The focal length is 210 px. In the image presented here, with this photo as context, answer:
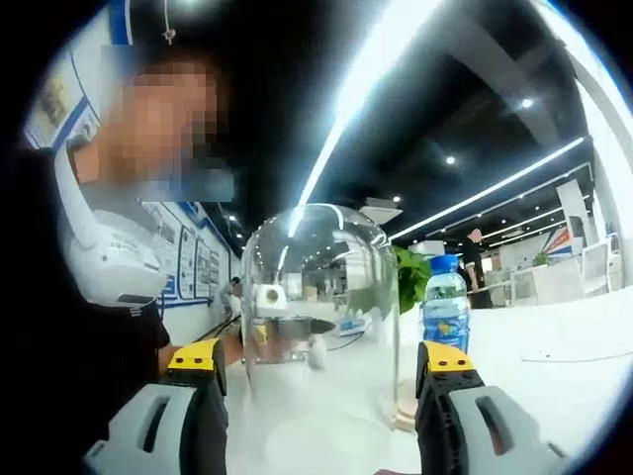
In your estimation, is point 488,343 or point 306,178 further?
point 306,178

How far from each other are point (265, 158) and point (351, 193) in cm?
170.8

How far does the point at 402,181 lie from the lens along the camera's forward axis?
3.37m

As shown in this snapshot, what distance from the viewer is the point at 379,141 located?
2.53 m

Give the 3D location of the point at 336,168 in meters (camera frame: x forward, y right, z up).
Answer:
(3.132, 0.182, 1.166)

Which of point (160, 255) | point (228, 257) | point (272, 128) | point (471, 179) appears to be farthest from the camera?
point (228, 257)

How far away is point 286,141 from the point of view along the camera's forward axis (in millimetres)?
2486

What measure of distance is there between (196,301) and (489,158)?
18.079 feet

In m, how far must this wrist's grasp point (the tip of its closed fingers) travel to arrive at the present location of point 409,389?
0.24

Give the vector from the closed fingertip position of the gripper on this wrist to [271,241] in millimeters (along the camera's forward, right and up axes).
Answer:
(32, -53, 56)

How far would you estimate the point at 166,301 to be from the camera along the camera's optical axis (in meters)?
1.93

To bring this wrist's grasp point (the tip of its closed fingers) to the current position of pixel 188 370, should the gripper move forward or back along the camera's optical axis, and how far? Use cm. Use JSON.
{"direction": "back", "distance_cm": 6.4}

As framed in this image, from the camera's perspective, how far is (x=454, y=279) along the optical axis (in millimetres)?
234

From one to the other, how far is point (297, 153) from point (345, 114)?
98.9 centimetres

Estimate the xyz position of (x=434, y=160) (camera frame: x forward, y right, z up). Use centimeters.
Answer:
(276.4, 170.4, 128.5)

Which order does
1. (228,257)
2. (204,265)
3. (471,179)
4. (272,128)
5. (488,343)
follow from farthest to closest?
(228,257)
(204,265)
(471,179)
(272,128)
(488,343)

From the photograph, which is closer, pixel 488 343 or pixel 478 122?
pixel 488 343

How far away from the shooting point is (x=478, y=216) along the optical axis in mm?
4161

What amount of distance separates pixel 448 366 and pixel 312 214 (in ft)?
0.47

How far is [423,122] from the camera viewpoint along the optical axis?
83.27 inches

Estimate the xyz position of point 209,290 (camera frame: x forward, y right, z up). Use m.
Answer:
(3.954, -2.502, -1.017)

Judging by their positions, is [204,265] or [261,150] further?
[204,265]

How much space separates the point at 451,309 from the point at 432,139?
2945 mm

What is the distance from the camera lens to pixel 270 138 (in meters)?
2.42

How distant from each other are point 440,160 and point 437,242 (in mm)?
3571

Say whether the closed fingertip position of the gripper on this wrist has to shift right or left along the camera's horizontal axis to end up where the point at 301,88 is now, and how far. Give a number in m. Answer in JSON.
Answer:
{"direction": "left", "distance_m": 0.261}

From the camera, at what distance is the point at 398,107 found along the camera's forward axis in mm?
1970
